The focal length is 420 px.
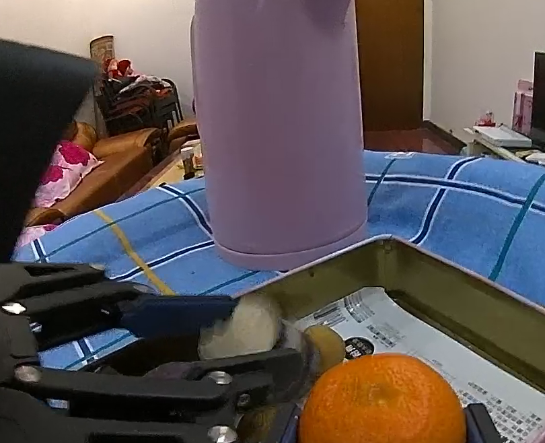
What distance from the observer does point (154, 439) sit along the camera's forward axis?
9.0 centimetres

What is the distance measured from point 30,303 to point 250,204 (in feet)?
0.641

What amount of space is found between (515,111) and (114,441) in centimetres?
256.2

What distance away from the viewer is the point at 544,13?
1.761 m

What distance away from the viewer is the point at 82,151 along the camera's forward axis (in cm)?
283.6

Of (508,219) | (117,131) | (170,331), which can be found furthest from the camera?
(117,131)

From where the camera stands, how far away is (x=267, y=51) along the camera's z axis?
0.262 m

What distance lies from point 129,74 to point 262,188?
4141 mm

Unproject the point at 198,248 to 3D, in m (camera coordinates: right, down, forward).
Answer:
(-0.068, 0.022, 0.372)

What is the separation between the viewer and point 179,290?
0.308 m

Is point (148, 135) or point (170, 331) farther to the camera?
point (148, 135)

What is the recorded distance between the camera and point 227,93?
0.284 metres

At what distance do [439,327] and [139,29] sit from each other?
15.121 feet

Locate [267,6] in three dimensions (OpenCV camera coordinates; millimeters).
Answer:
(-12, -143, 249)

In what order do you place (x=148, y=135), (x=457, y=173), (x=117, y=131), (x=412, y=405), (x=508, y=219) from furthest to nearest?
(x=117, y=131) → (x=148, y=135) → (x=457, y=173) → (x=508, y=219) → (x=412, y=405)

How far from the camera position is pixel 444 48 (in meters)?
3.419

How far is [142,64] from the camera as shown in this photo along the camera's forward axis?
4.095 meters

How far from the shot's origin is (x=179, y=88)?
13.709ft

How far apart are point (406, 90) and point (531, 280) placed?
13.949ft

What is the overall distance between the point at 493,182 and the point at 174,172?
1.780 metres

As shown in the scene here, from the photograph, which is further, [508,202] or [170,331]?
[508,202]

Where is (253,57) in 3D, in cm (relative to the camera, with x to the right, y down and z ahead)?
(-1.8, -11.1, 26.5)

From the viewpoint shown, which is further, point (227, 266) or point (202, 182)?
point (202, 182)
